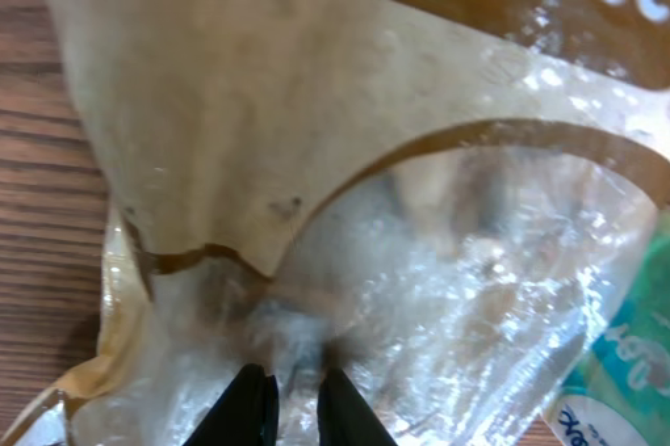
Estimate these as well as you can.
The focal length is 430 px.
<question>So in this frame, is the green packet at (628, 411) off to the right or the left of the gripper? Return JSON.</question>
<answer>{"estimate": "right"}</answer>
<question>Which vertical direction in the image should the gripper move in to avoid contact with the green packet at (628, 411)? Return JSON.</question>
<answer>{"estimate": "up"}</answer>
